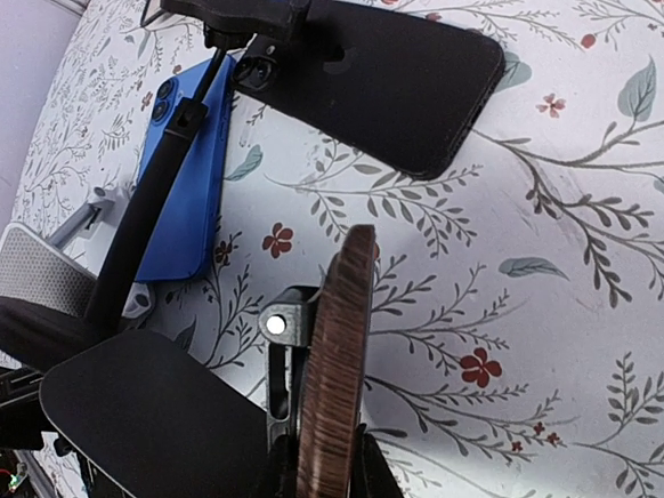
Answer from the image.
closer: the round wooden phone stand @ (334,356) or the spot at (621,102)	round wooden phone stand @ (334,356)
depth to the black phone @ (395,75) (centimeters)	15.7
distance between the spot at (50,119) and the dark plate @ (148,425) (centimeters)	54.3
